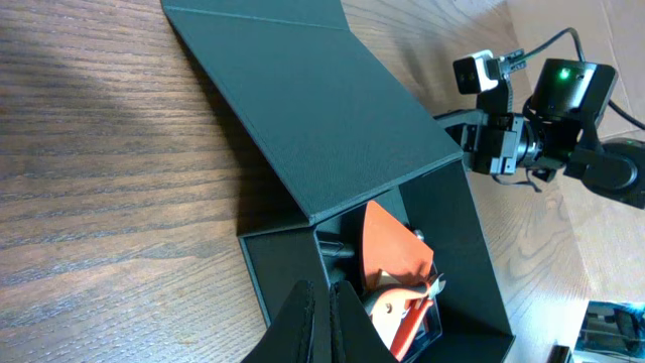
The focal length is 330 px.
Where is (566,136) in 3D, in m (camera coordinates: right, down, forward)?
(0.264, -0.050, 0.354)

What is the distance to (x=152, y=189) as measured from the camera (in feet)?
0.65

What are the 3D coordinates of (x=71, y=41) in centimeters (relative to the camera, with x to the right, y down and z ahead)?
(-14.5, -8.0, 18.4)

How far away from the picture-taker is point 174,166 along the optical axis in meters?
0.21

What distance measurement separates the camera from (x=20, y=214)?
15.6cm

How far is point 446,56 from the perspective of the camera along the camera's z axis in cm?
52.6

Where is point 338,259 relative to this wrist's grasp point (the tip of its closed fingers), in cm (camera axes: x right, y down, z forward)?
(1.2, 3.1, 17.9)

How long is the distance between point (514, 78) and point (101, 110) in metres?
0.82

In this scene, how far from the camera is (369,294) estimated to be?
0.807ft

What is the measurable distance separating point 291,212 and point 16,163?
0.543 ft

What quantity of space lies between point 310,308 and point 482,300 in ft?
0.99

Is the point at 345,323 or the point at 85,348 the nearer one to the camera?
the point at 345,323

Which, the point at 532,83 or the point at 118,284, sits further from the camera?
the point at 532,83

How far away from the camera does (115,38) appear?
0.20 metres

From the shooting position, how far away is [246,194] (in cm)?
23.9

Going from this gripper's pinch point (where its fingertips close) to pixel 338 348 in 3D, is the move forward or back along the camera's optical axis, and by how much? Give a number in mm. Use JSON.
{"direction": "back", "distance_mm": 31}

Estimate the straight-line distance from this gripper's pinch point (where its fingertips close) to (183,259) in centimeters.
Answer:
13.8

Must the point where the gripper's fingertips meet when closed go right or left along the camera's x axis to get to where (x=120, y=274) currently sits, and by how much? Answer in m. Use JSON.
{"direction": "left", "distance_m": 0.111}

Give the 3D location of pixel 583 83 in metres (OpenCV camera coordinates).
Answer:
(0.254, -0.097, 0.319)

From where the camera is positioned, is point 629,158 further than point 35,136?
Yes

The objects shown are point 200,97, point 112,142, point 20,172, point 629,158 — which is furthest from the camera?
point 629,158

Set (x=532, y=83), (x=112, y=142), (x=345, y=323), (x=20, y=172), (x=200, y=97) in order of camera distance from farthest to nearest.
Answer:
(x=532, y=83), (x=200, y=97), (x=112, y=142), (x=20, y=172), (x=345, y=323)

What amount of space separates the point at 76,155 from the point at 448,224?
30.5cm

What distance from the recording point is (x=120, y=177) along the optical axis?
0.19 metres

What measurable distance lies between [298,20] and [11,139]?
0.782 ft

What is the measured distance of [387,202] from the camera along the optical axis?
0.34 m

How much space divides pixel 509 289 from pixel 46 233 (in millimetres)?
570
